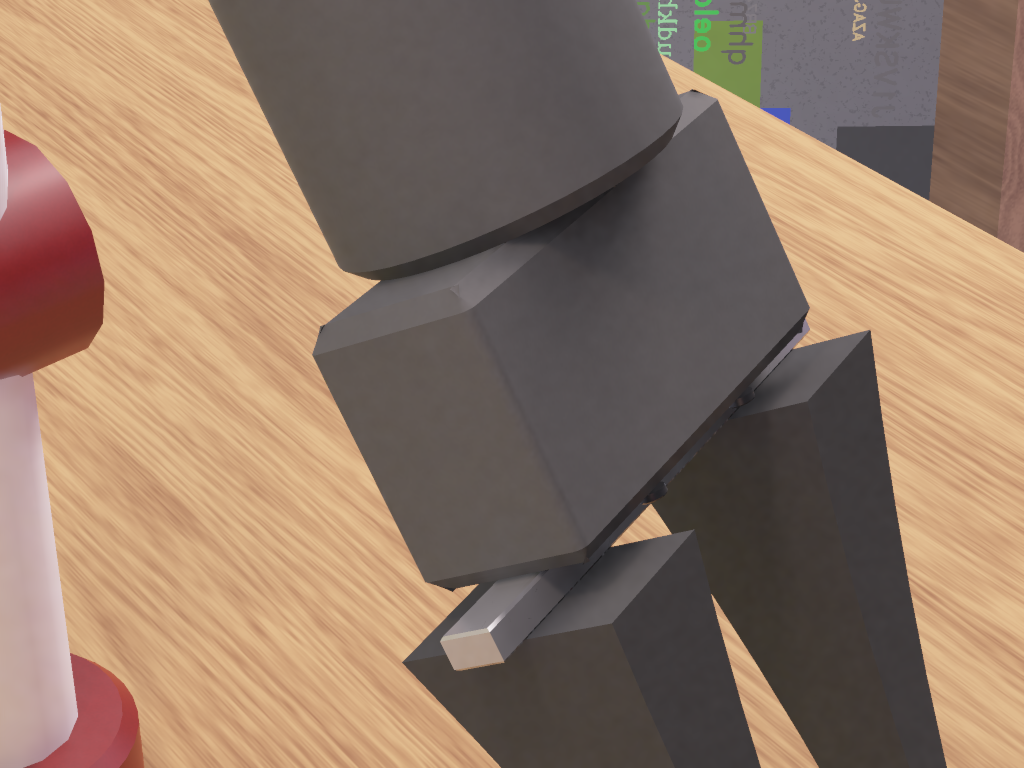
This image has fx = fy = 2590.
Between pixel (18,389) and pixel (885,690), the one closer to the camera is pixel (885,690).
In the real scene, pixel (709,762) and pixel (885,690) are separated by 0.063 m, point to point.
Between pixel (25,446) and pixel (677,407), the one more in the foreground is pixel (677,407).
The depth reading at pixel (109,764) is 0.690 m.
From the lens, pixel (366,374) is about 0.389 m away.
